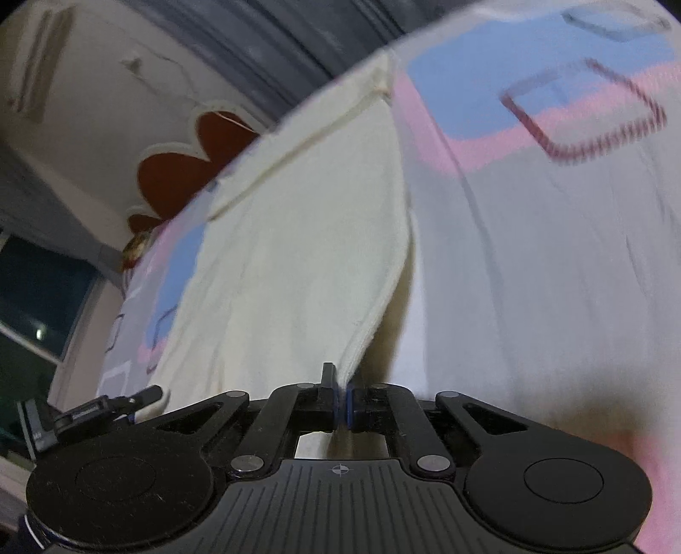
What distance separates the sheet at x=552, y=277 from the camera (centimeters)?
Approximately 15.2 cm
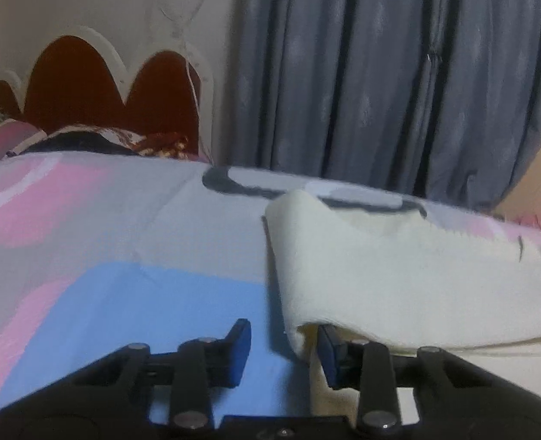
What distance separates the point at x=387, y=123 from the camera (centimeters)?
Approximately 111.0 cm
